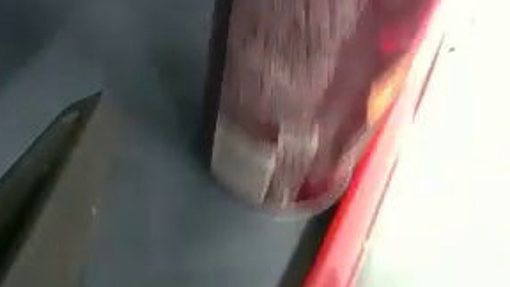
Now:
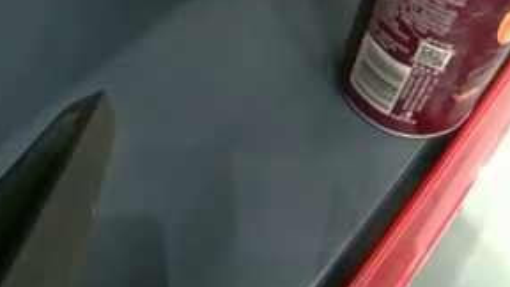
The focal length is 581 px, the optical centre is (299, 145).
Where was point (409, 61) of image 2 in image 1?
[273, 151]
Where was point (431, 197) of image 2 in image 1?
[325, 283]
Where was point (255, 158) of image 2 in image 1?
out of view
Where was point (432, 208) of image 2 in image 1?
out of view
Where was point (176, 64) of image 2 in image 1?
out of view
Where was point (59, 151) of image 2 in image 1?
on the gripper
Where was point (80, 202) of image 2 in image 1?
on the gripper
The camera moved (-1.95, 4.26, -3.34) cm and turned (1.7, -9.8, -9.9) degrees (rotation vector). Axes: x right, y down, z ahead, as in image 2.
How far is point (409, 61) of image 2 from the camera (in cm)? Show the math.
In image 1: (273, 151)
Lens distortion: small
Corrected for the turn = (273, 151) rotated by (-1.7, 9.8, 9.9) degrees = (370, 172)
Disparity in y = 172 - 61 = 111 px
Pixels from centre = 172 - 145 = 27 px
Depth = (focal length × move down - pixels from centre × move ahead) / disparity = (581 × 4.26 - 27 × (-3.34)) / 111 = (2475.06 - (-90.18)) / 111 = 2565.24 / 111 = 23.1 cm
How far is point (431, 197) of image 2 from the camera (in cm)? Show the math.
In image 1: (325, 283)
Lens distortion: small
Corrected for the turn = (325, 283) rotated by (-1.7, 9.8, 9.9) degrees = (400, 315)
Disparity in y = 315 - 197 = 118 px
Pixels from centre = 315 - 145 = 170 px
Depth = (focal length × move down - pixels from centre × move ahead) / disparity = (581 × 4.26 - 170 × (-3.34)) / 118 = (2475.06 - (-567.8)) / 118 = 3042.86 / 118 = 25.8 cm
